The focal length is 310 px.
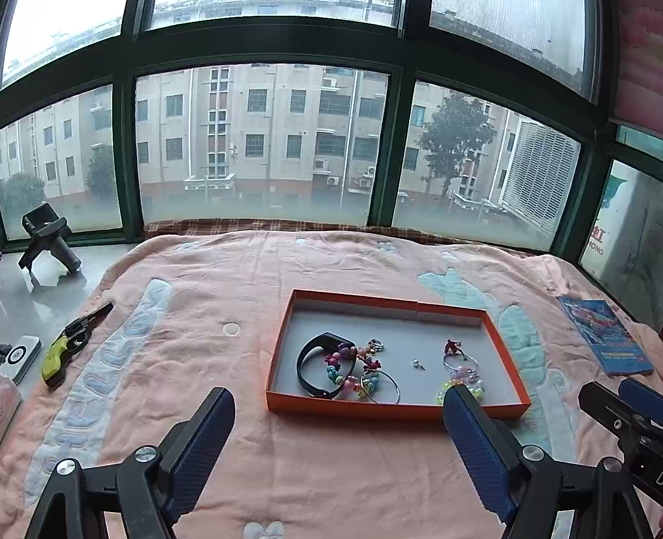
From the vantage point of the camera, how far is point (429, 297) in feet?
1.723

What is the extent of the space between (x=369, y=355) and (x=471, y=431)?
30.5 centimetres

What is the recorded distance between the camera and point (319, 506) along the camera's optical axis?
8.17 inches

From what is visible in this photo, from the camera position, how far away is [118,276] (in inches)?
19.41

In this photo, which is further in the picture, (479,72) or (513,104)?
(513,104)

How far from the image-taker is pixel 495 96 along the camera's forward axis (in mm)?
571

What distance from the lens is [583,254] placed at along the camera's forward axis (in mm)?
791

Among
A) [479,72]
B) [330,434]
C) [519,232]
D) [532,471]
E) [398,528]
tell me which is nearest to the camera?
[532,471]

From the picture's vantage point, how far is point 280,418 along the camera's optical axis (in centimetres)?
28.9

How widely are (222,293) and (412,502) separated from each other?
0.394m

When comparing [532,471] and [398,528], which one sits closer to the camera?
[532,471]

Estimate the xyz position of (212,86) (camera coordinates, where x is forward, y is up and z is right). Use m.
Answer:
(0.554, 0.401, -0.254)

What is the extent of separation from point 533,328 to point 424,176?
0.422 m

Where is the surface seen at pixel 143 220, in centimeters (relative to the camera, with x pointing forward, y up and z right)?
(67.1, 13.4, -46.6)

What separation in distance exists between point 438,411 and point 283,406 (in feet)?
0.525

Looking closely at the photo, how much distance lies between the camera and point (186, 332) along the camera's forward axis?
0.384 metres

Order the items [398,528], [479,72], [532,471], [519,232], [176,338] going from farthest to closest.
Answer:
[519,232], [479,72], [176,338], [398,528], [532,471]

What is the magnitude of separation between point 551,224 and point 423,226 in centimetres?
44.9

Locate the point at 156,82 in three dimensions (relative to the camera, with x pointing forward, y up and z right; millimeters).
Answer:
(523, 427, -384)

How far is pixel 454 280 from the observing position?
587mm

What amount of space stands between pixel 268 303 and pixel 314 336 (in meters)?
0.100

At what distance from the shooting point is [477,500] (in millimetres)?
209

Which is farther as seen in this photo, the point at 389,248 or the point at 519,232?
the point at 519,232
